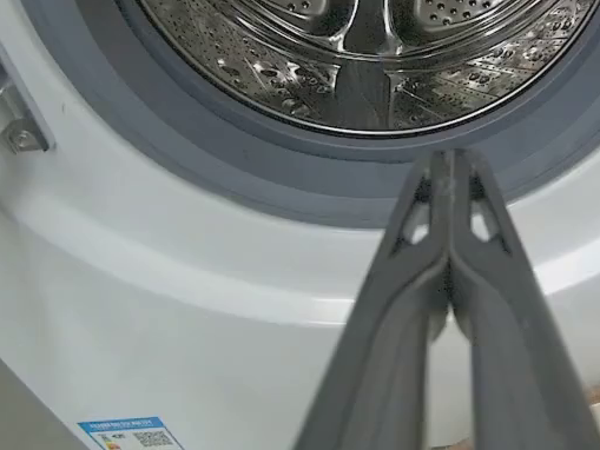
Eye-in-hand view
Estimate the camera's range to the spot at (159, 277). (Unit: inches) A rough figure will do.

17 in.

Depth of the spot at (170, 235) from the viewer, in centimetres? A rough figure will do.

42 cm.

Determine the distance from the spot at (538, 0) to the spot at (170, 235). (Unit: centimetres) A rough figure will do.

29 cm.

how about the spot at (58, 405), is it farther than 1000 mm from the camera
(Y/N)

N.

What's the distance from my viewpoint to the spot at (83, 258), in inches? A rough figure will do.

16 in.

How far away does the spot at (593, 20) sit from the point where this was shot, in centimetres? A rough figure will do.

31 cm.

